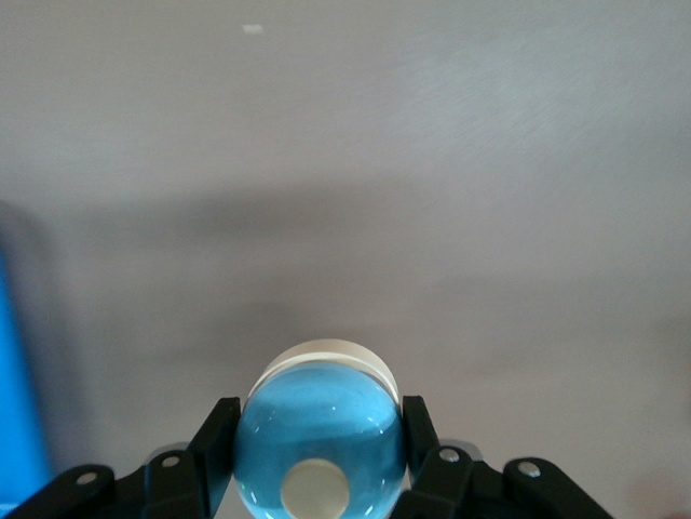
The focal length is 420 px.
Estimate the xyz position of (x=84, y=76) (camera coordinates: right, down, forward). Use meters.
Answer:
(-0.148, -0.104, 0.233)

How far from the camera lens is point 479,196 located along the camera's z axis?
0.779 ft

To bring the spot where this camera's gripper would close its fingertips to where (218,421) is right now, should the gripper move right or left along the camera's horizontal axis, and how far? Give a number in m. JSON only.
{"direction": "left", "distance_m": 0.031}

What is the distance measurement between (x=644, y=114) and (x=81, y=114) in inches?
12.32

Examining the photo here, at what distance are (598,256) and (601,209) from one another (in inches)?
1.09

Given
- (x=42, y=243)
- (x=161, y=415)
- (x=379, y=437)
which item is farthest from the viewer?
(x=161, y=415)

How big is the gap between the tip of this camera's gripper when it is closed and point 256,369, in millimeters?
117

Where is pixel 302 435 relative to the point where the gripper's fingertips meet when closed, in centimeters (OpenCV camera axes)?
(-0.3, -0.7, -3.7)

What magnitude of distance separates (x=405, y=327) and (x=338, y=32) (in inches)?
6.73

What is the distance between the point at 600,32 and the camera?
0.705 ft

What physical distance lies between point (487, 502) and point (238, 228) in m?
0.195

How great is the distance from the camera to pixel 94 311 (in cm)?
26.6

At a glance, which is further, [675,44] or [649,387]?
[649,387]

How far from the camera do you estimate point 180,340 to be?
26.7 centimetres

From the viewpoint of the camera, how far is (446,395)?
0.267 metres

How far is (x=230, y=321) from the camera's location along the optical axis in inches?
10.35

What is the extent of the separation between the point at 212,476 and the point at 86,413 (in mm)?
218

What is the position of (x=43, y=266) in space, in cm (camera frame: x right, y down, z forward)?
(-19.2, 0.3, 26.1)

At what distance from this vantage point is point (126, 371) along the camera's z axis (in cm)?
27.4

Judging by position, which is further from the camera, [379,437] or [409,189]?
[409,189]

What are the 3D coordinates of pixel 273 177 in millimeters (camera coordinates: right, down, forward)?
(-43, -48, 241)

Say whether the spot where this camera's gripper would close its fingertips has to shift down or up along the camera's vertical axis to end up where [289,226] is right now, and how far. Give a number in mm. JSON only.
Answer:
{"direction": "up", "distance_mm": 80}

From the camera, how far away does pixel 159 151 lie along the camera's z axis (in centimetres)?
24.1

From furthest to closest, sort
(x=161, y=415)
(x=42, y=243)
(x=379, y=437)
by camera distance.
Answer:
(x=161, y=415) → (x=42, y=243) → (x=379, y=437)

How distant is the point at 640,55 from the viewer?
0.710 feet

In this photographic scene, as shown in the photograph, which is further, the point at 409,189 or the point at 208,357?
the point at 208,357
